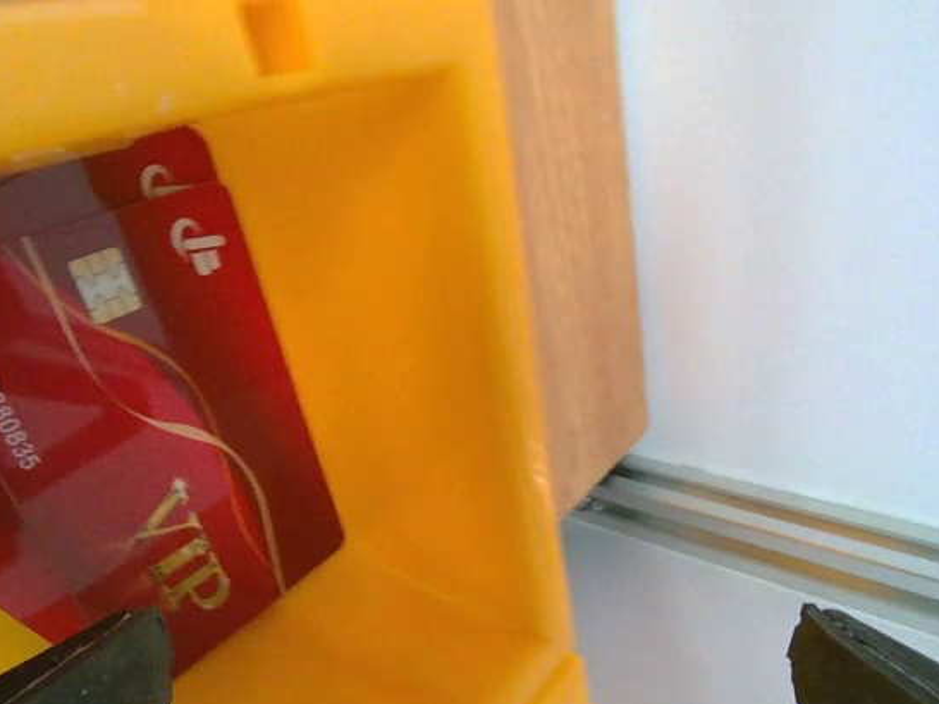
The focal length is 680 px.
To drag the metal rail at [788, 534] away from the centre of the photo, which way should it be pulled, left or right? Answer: right
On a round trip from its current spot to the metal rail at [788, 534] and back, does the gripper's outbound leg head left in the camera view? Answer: no
